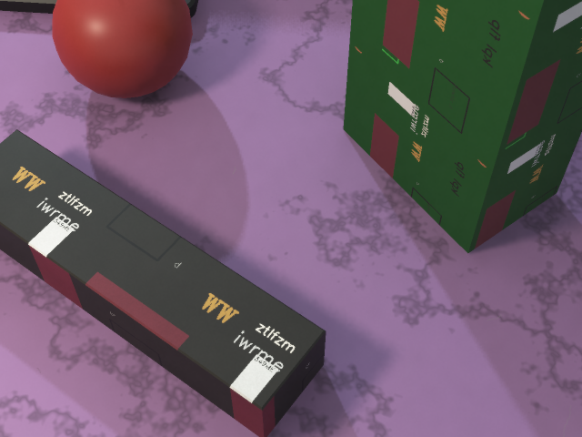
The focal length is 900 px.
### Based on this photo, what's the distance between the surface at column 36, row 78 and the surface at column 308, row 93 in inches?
6.2

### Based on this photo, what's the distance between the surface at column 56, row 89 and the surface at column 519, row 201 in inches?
10.5

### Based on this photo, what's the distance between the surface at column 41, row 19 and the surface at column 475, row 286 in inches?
12.1

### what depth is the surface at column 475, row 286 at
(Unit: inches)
17.6

